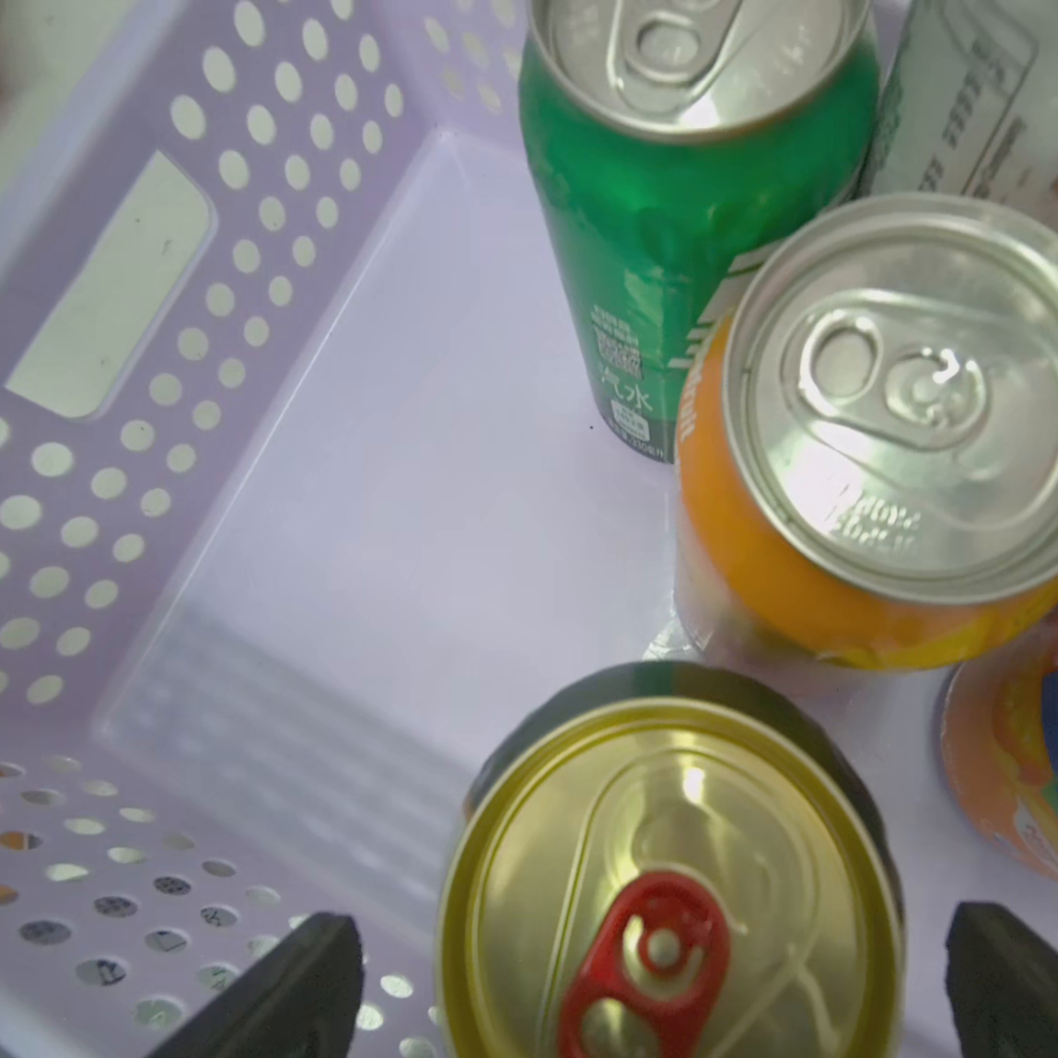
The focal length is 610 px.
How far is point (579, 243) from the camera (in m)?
0.117
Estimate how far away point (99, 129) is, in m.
0.152
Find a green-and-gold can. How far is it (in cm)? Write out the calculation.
Location: (675, 918)
Edge pixels: (447, 883), (898, 883)
Size in pixels = 898 - 447 = 451 px
Actual size ≈ 5.6 cm
Depth = focal length * actual size / size in pixels = 610 * 5.6 / 451 = 7.6 cm
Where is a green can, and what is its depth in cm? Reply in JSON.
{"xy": [693, 109], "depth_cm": 9.3}
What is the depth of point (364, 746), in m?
0.195
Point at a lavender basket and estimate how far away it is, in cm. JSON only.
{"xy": [134, 638], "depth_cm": 20.6}
